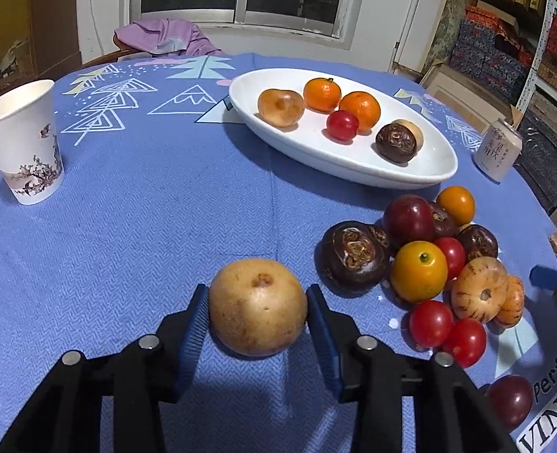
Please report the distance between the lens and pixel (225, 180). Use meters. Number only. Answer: 0.195
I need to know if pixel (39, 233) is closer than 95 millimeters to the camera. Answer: nope
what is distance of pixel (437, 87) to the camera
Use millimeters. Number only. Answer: 1153
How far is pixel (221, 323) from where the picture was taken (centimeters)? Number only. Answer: 10.4
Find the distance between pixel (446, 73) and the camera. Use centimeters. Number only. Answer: 109.5
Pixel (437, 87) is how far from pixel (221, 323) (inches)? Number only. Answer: 63.8
